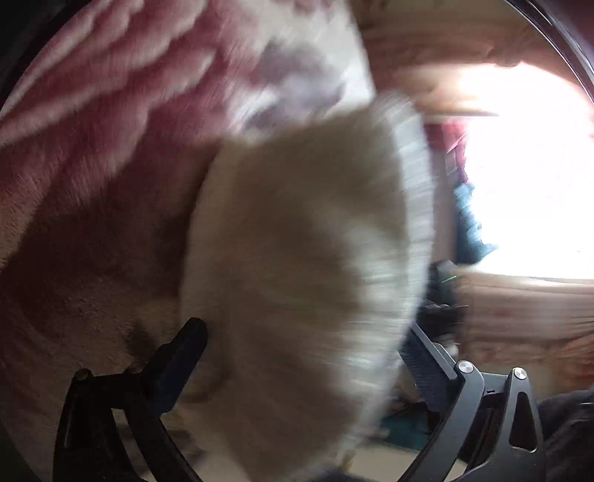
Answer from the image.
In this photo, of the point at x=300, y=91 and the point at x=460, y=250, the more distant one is the point at x=460, y=250.
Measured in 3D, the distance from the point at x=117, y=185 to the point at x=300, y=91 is 21.6 centimetres.
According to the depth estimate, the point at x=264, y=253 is 9.5 centimetres from the camera.
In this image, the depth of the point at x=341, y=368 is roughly 8.0 centimetres.
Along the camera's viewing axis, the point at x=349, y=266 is 7.9 centimetres out.
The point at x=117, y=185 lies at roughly 8.8 centimetres from the camera.
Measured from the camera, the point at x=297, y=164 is 8.7 centimetres away.
